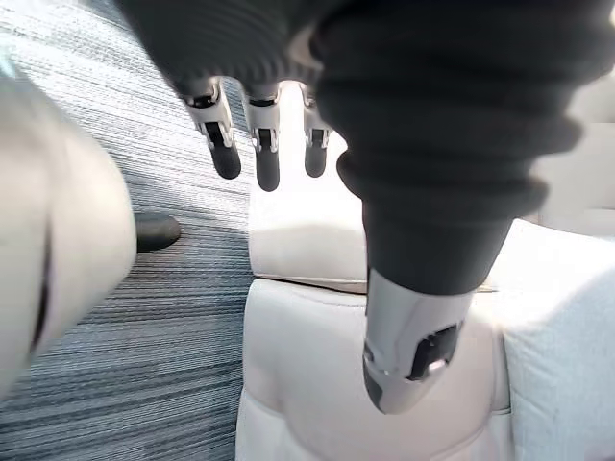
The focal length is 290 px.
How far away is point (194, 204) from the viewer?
1.903 feet

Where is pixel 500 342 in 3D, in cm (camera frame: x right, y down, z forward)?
(28.6, 16.0, 44.4)

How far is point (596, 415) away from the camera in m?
0.41

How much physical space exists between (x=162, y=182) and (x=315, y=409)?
470 mm

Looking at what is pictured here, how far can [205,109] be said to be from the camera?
0.13 meters

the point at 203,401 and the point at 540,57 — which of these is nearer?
the point at 540,57

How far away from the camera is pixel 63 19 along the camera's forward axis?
48.3 cm

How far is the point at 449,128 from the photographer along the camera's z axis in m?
0.05

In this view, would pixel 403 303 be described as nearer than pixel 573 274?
Yes

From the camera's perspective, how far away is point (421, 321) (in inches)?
2.76

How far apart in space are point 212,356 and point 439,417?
0.42 metres

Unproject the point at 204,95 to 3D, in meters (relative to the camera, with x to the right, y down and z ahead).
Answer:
(-0.045, -0.058, 0.118)

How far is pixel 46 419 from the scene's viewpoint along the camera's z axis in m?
0.44

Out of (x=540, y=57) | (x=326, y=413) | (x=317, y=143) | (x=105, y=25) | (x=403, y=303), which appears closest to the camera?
(x=540, y=57)

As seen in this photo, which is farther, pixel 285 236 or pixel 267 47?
pixel 285 236

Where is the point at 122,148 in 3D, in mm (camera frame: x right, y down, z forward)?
(-342, -161, 518)

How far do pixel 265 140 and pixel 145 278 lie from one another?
47.6 centimetres

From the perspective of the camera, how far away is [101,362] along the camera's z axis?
48.3 centimetres

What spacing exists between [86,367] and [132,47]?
22.45 inches

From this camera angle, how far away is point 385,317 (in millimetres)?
74

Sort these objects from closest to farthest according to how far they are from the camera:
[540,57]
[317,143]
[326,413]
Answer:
[540,57] < [317,143] < [326,413]

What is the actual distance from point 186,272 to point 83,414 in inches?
10.66
